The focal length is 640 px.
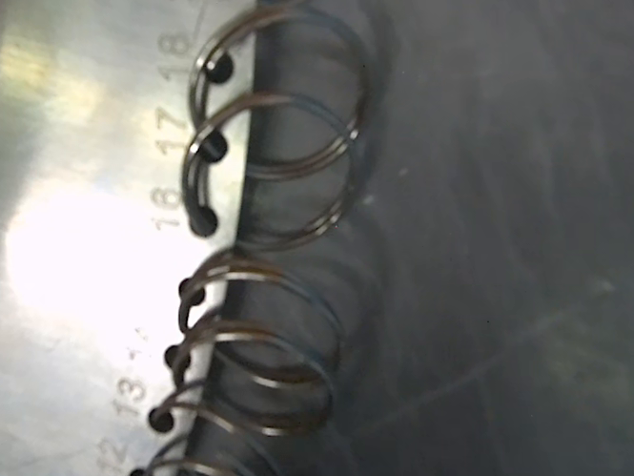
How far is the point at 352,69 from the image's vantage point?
0.083 metres

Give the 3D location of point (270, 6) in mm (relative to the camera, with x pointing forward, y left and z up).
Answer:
(81, 6, 28)

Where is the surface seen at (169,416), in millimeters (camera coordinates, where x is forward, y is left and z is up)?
(97, 23, -24)

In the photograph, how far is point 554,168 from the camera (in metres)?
0.085

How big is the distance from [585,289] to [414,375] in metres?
0.025

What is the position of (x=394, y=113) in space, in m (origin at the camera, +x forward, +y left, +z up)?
(0.085, -0.010, 0.016)

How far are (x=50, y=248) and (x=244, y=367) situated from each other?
33 mm

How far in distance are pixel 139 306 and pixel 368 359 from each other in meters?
0.034

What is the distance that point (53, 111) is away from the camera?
0.086 metres

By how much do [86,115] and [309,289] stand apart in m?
0.039

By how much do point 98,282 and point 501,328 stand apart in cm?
5.7

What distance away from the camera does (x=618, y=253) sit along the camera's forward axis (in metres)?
0.088

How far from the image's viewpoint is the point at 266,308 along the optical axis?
9.4 cm

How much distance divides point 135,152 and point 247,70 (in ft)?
0.062

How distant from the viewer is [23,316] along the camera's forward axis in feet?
0.313

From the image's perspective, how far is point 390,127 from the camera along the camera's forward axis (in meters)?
0.085

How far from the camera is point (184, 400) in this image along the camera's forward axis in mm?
97

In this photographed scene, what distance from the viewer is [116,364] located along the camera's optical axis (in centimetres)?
9.6
